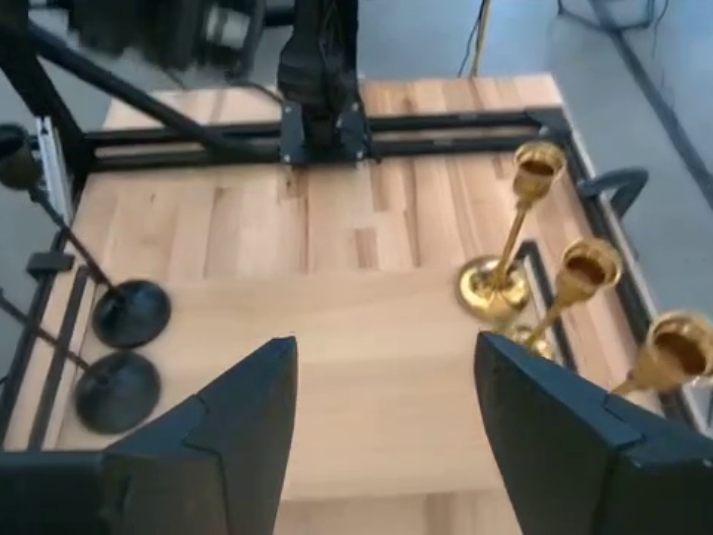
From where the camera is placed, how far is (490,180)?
71.6 centimetres

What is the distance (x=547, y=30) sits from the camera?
2379mm

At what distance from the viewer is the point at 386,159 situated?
0.739 m

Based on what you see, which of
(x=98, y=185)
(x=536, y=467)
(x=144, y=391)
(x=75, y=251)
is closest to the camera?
(x=536, y=467)

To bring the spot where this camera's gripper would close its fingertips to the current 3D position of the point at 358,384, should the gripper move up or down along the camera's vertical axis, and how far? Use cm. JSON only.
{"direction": "down", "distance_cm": 7.7}

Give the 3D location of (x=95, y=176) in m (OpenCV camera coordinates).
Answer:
(-0.399, -0.140, 0.722)

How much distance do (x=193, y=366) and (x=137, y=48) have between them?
0.832 feet

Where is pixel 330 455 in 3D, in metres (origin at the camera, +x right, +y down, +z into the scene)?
(-0.020, 0.144, 0.367)

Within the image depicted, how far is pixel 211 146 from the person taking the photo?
0.702 m

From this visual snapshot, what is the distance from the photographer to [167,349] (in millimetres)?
413

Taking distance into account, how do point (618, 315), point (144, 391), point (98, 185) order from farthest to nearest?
point (98, 185) > point (618, 315) > point (144, 391)

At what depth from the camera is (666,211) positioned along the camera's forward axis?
1763mm

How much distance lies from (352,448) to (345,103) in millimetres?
460

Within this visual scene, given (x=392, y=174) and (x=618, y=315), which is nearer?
(x=618, y=315)

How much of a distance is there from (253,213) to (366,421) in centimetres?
39.2

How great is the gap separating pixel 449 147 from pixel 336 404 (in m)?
0.484

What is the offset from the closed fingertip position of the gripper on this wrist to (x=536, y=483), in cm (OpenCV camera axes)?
(2.2, 1.7, -2.9)

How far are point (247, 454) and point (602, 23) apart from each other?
2.929 metres

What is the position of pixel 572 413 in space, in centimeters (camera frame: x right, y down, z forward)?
(3.1, 2.1, 7.0)

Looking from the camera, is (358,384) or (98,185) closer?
(358,384)

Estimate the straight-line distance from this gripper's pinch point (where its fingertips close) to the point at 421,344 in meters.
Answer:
0.315

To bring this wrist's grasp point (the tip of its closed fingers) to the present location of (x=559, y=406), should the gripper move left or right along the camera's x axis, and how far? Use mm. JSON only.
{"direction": "right", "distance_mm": 23}

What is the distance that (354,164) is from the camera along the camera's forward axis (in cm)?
73.3

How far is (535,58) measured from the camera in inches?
88.68

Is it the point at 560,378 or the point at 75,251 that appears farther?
the point at 75,251

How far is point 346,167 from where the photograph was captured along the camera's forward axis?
72.9 cm

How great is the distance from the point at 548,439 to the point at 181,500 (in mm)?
57
